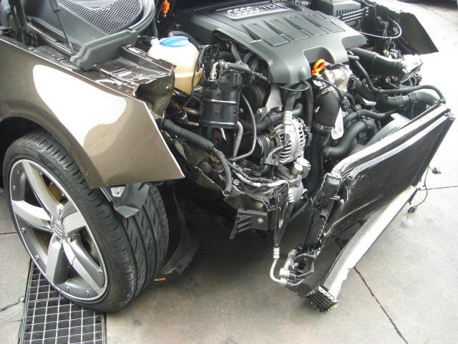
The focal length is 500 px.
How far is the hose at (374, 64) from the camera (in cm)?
185.0
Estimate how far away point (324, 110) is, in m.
1.620
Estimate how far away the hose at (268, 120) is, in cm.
165.0
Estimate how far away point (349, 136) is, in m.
1.647
